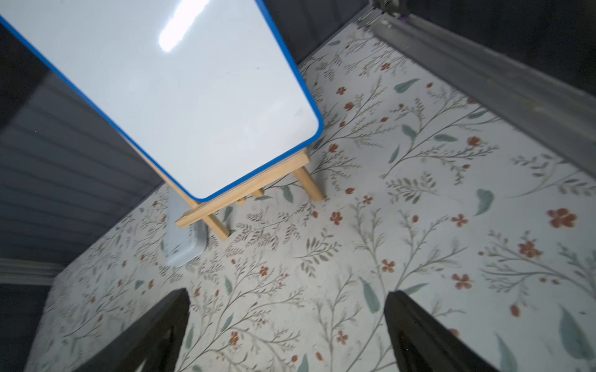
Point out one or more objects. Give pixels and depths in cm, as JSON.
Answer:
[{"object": "wooden easel", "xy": [253, 185], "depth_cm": 26.6}]

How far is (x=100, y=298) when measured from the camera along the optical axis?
19.93 inches

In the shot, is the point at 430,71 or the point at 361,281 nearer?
the point at 361,281

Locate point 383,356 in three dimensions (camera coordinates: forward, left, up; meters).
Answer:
(0.206, -0.093, -0.160)

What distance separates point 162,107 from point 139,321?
0.21 m

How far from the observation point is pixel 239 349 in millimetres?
282

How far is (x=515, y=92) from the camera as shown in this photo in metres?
0.25

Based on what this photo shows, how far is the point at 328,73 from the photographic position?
0.41m

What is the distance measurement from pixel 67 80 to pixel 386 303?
32.8 centimetres

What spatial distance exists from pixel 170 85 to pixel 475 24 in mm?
406

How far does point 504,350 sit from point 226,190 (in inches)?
12.01

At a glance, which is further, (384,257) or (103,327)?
(103,327)

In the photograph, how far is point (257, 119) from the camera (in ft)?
0.73

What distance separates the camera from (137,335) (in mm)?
67

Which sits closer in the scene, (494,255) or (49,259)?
(494,255)

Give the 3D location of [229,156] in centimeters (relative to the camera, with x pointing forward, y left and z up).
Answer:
(25.0, 7.0, 2.9)

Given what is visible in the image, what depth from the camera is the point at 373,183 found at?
0.915ft

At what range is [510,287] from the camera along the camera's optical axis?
181 millimetres
